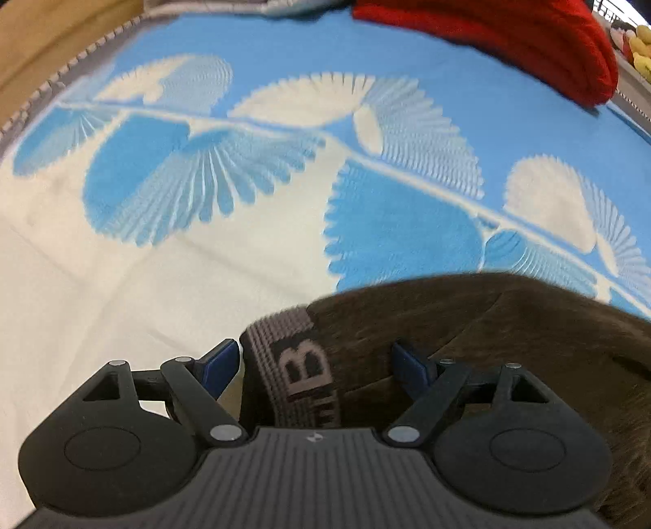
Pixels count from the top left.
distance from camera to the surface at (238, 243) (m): 0.22
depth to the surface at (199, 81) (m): 0.34
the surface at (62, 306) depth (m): 0.20
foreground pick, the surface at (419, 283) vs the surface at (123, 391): surface at (123, 391)
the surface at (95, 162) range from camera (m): 0.27
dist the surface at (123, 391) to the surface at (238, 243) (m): 0.16
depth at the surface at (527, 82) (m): 0.38
